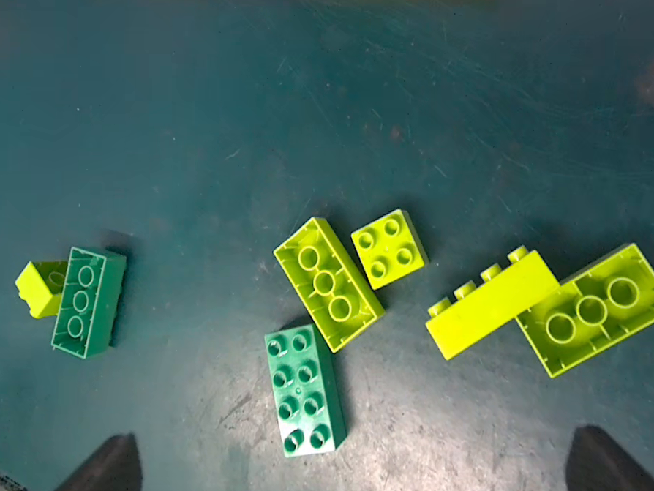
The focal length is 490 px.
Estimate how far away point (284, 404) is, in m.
0.279
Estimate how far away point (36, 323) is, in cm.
37.3
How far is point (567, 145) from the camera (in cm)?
26.6
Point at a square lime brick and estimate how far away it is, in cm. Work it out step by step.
Location: (387, 241)
Edge pixels: (361, 262), (416, 235)
Apparent size = √((416 - 361)² + (262 - 235)²) = 61 px
True size ≈ 3.4 cm
Depth = focal length · true size / apparent size = 490 · 3.4 / 61 = 27.3 cm
